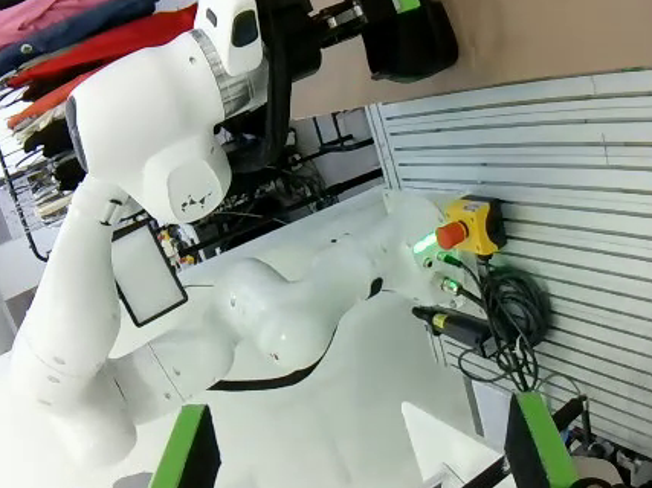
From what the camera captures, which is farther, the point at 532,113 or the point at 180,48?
the point at 532,113

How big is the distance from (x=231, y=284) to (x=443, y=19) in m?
0.51

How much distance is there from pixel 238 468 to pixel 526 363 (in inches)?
56.30

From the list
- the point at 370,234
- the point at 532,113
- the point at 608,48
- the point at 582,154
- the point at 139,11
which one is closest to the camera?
the point at 608,48

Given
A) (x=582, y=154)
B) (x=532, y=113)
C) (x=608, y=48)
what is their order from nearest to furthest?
(x=608, y=48) < (x=582, y=154) < (x=532, y=113)

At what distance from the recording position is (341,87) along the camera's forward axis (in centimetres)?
83.7

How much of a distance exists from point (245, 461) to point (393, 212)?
4.566ft

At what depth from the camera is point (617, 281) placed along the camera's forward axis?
68.5cm

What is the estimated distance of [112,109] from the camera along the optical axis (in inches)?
16.59

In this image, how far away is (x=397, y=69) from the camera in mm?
576

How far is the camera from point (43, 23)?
1832 millimetres

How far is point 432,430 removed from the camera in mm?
1141

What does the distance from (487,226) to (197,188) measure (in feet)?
1.68

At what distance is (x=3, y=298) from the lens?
4.11 meters

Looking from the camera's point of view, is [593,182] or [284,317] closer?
[593,182]

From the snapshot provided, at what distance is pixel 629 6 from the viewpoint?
15.12 inches

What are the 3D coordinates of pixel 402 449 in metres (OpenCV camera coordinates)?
(0.319, 0.871, 2.231)

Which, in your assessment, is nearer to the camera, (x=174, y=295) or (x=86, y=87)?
(x=86, y=87)

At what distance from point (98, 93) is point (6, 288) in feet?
15.08

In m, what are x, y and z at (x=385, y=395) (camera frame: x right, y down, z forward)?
(0.236, 0.610, 2.163)

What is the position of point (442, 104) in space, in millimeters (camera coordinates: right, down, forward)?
(187, -227, 868)

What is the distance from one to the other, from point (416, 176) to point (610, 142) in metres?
0.44

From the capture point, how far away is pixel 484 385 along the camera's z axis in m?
1.06
